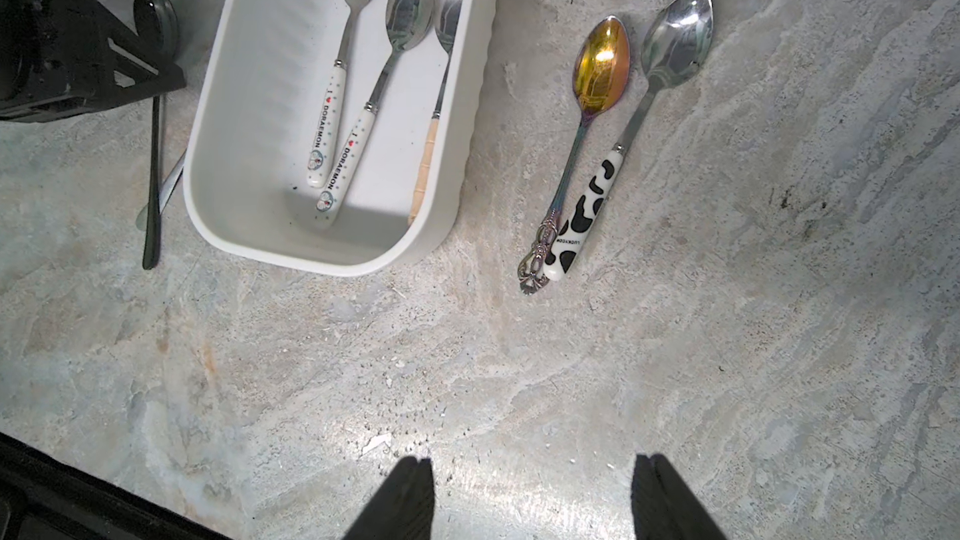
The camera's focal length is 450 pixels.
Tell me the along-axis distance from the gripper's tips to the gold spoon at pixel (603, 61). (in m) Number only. 0.215
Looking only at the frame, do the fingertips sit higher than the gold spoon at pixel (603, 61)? no
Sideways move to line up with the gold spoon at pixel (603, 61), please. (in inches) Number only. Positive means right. +1.9
